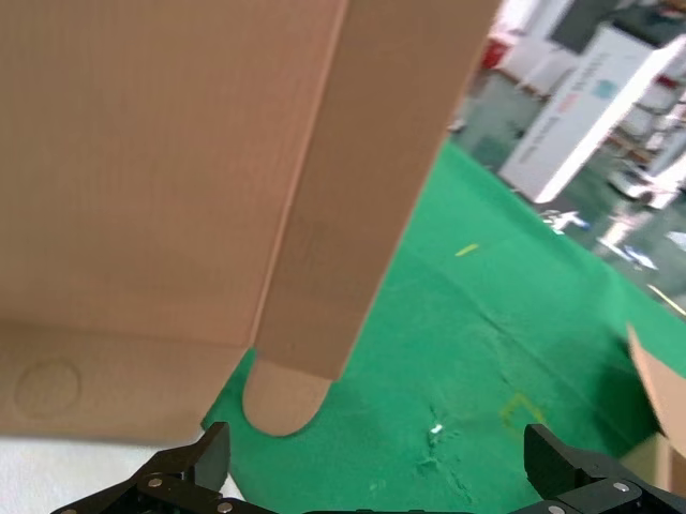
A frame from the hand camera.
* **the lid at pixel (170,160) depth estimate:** 0.156 m
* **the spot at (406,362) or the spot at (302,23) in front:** the spot at (302,23)
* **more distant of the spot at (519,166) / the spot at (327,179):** the spot at (519,166)
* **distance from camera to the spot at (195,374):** 0.212 m
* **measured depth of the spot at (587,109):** 2.001 m
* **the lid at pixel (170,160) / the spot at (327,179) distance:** 0.059 m
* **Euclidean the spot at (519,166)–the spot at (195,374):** 2.385 m
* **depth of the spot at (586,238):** 2.962 m
